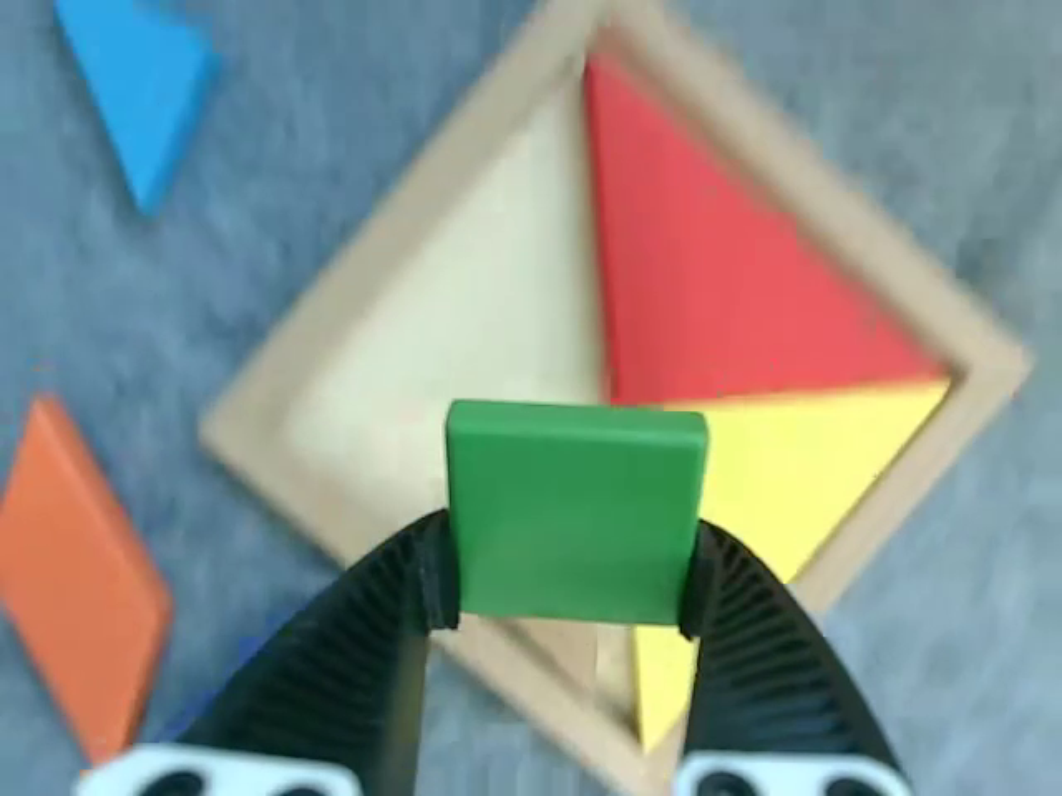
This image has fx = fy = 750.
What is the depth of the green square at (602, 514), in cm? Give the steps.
Physical span: about 3.5 cm
Opposite edges: (450, 506), (696, 519)
Span in the image = sqrt((696 - 450)^2 + (519 - 506)^2) = 246 px
Depth = focal length * physical span / span in the image = 750 * 3.5 / 246 = 10.7 cm
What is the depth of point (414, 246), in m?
0.149
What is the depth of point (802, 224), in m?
0.153
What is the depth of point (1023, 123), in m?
0.159
